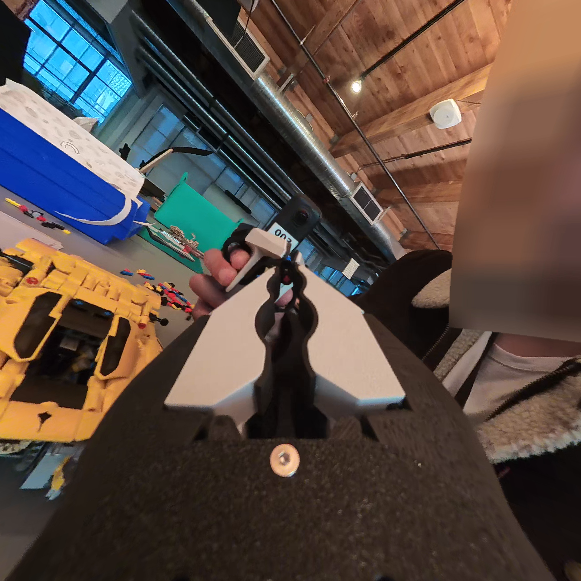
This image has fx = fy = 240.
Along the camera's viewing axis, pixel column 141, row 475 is 47 mm out.
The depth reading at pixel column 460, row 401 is 274 mm.
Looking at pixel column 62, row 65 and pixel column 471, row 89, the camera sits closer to pixel column 471, row 89.
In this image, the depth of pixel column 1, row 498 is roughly 107 mm.
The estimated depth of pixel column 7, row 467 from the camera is 117 mm.
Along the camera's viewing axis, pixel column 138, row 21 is 4059 mm out.
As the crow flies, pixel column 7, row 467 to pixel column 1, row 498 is 14 mm.
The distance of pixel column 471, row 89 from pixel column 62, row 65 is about 7003 mm.
